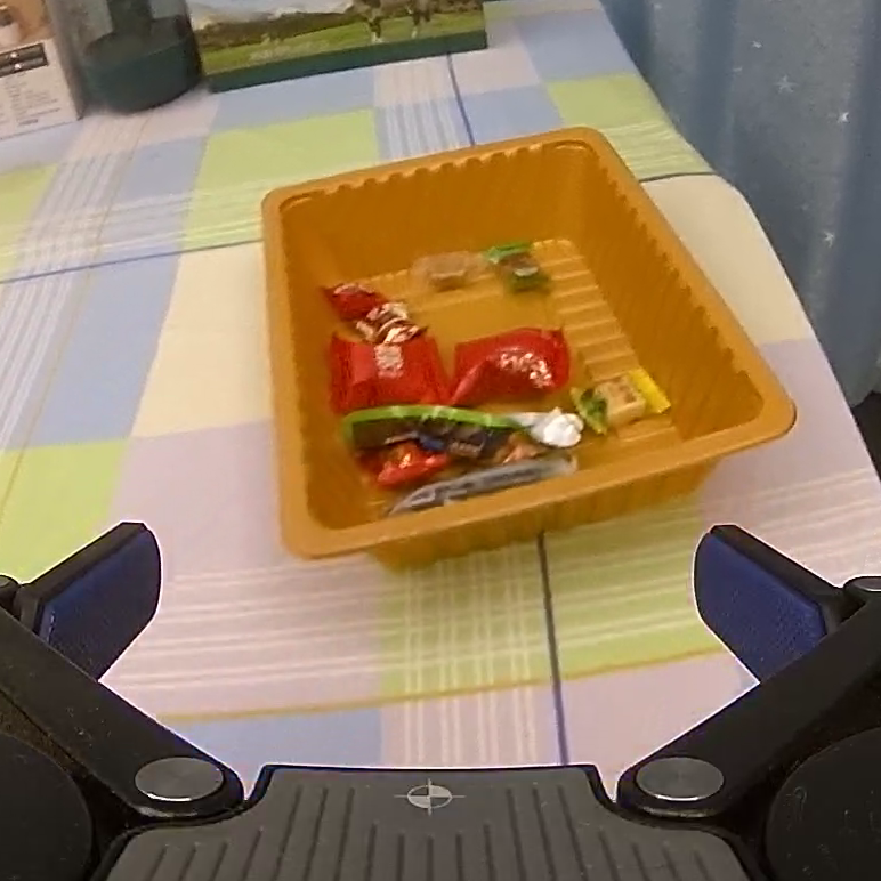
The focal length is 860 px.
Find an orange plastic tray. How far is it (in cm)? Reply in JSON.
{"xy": [630, 298], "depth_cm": 46.7}
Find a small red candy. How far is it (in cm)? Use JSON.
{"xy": [528, 360], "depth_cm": 42.9}
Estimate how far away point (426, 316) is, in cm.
51.1
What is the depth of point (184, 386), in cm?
49.5
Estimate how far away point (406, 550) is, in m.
0.363
